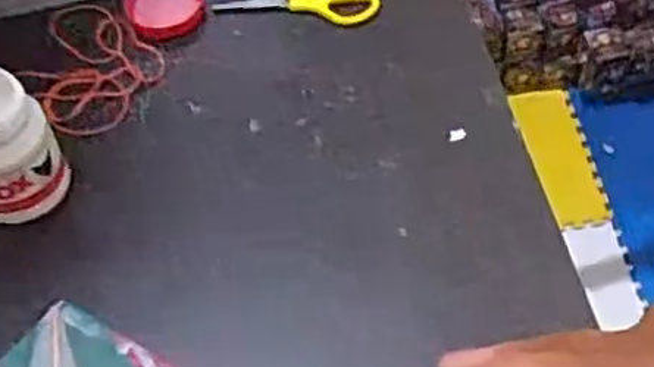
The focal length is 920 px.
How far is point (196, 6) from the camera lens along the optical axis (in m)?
0.652

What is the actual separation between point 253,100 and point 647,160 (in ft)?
3.159

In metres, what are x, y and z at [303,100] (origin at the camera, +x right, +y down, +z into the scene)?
(-0.015, -0.054, 0.602)

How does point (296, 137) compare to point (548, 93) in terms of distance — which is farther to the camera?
point (548, 93)

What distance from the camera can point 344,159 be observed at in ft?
1.902

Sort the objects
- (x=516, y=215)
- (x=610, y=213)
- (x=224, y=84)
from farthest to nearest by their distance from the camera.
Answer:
(x=610, y=213), (x=224, y=84), (x=516, y=215)

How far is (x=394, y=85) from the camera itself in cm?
60.1

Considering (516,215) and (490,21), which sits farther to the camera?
(490,21)

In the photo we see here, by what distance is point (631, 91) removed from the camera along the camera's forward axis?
1.455m

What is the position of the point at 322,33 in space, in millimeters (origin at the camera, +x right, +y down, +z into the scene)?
(-3, -105, 641)

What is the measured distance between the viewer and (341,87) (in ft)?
1.987

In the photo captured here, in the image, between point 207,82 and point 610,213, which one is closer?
point 207,82

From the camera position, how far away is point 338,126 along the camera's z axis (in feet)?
1.926

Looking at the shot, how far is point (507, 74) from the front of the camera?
1466mm

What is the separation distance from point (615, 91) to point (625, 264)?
0.300 meters

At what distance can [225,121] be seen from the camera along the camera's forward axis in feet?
1.961

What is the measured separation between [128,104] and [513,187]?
0.841 feet

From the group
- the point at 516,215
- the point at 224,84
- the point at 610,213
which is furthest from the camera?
the point at 610,213

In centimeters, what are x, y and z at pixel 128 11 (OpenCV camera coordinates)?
(-13.9, -12.1, 65.2)

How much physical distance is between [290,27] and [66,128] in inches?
6.54

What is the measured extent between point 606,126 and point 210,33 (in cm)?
96.2

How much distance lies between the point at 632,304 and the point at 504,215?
0.844 m

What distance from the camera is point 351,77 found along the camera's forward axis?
609 millimetres
